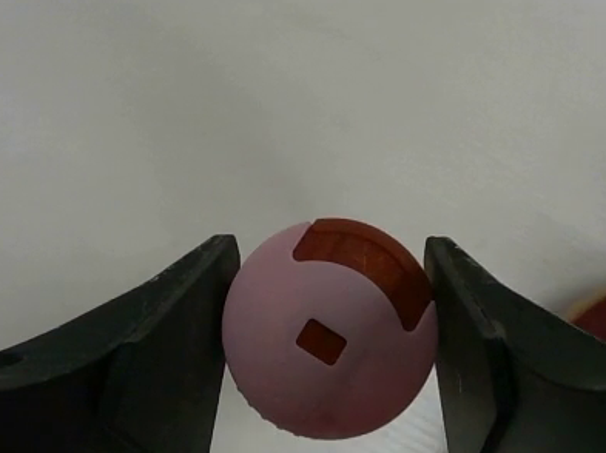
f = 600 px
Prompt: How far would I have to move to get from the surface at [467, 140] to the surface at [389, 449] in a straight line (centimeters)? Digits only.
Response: 17.9

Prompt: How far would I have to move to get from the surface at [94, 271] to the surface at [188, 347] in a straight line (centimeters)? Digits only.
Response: 20.9

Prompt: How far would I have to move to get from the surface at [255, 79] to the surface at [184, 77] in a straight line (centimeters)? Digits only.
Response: 4.0

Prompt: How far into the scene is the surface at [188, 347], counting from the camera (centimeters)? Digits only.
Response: 11.1

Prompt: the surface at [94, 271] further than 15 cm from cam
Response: yes

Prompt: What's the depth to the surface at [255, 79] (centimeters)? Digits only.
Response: 34.7

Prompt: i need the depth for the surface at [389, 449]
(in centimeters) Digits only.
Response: 29.8

